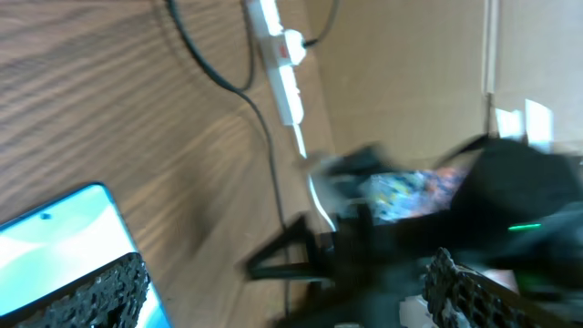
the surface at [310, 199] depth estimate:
62.8 cm.
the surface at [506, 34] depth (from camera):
70.8 cm.
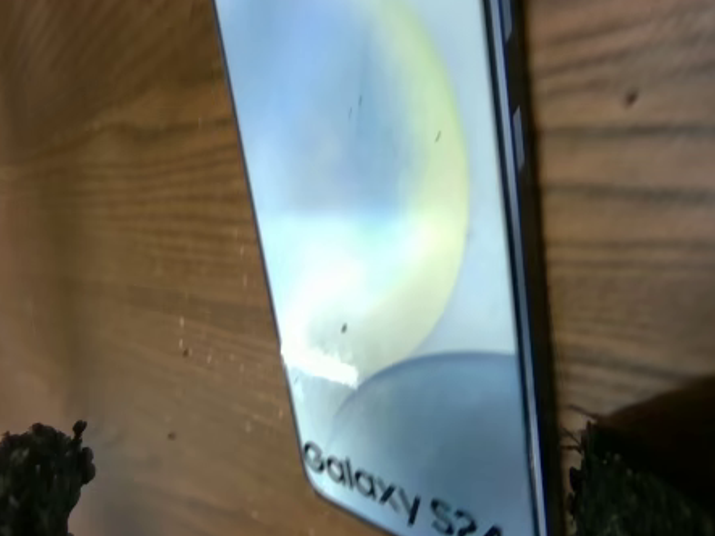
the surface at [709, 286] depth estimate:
8.0 cm.
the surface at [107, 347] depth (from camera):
26.9 cm.
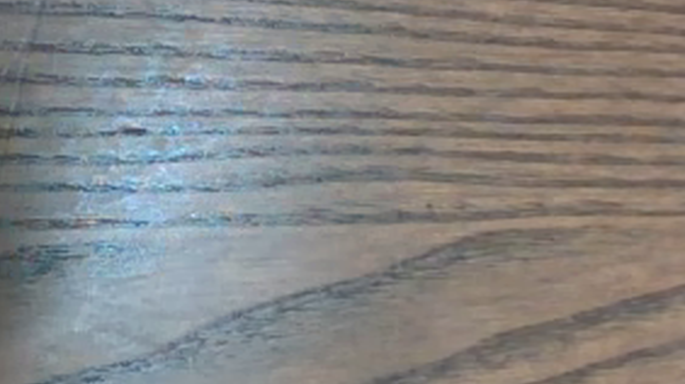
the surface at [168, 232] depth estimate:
12.3 cm.
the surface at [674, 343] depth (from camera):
16.7 cm.
